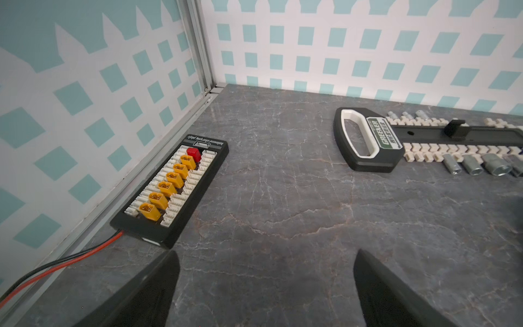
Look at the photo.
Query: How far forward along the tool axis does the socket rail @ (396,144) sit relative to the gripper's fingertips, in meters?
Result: 0.174 m.
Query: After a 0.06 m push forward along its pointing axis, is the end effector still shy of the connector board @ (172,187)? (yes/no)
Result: Yes.
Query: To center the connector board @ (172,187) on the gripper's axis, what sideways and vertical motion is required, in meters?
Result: Left: 0.105 m, down: 0.033 m.
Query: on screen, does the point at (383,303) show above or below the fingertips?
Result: Below.
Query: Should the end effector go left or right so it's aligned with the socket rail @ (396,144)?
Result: Right.
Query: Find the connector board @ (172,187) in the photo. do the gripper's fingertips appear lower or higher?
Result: Lower.
